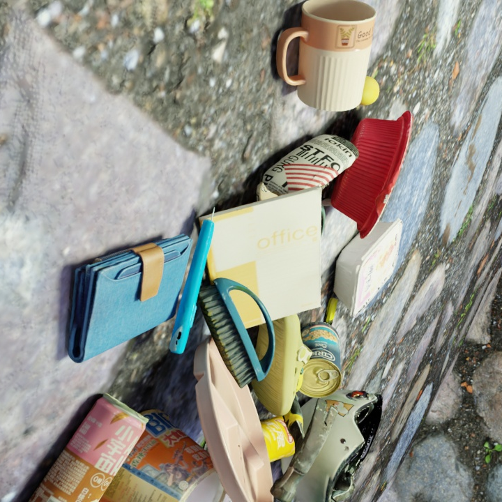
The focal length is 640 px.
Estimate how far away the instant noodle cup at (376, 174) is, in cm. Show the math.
Opposite edges: (408, 110), (361, 238)
Actual size parallel to the image plane ≈ 19.5 cm
Apparent size = √((408 - 361)² + (238 - 110)²) = 136 px
Distance from the camera = focal length · actual size / apparent size = 640 · 19.5 / 136 = 91.8 cm
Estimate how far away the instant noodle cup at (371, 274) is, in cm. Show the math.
Opposite edges: (401, 220), (338, 300)
Actual size parallel to the image plane ≈ 18.5 cm
Apparent size = √((401 - 338)² + (300 - 220)²) = 102 px
Distance from the camera = focal length · actual size / apparent size = 640 · 18.5 / 102 = 116.1 cm
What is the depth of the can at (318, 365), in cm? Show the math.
Opposite edges: (322, 322), (320, 397)
Actual size parallel to the image plane ≈ 12.3 cm
Apparent size = √((322 - 320)² + (397 - 322)²) = 75 px
Distance from the camera = focal length · actual size / apparent size = 640 · 12.3 / 75 = 105.0 cm
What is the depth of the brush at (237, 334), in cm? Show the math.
Opposite edges: (217, 278), (263, 379)
Actual size parallel to the image plane ≈ 13.3 cm
Apparent size = √((263 - 217)² + (379 - 278)²) = 111 px
Distance from the camera = focal length · actual size / apparent size = 640 · 13.3 / 111 = 76.7 cm
